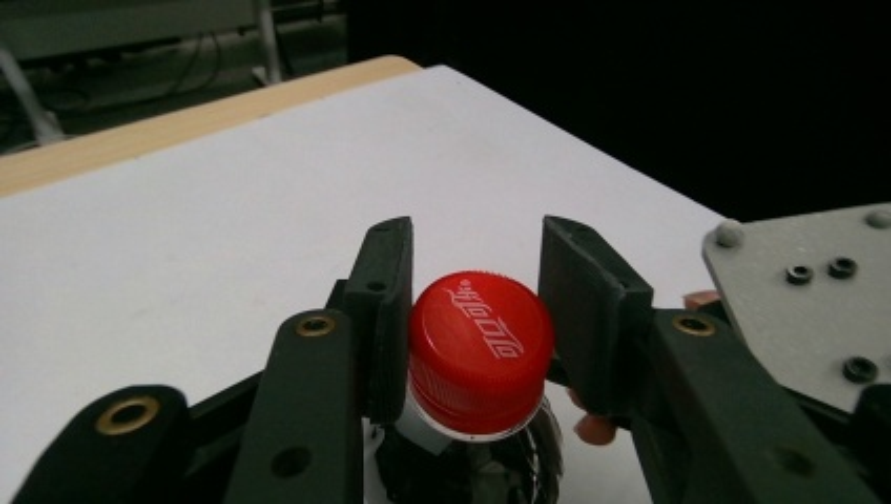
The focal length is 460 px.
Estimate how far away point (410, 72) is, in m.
0.596
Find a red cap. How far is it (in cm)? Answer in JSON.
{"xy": [480, 345], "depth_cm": 9.1}
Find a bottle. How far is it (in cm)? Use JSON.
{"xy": [496, 416], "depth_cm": 8.9}
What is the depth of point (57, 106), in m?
1.458
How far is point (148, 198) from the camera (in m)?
0.384
